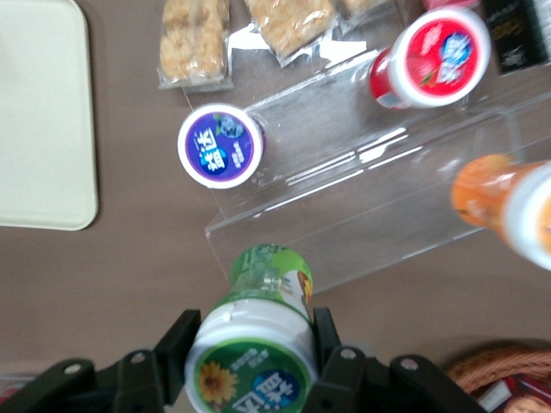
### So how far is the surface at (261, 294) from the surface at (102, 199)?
My estimate is 342 mm.

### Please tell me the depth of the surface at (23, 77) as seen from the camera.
The camera is 377 mm from the surface at (23, 77).

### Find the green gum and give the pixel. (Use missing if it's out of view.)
(258, 327)

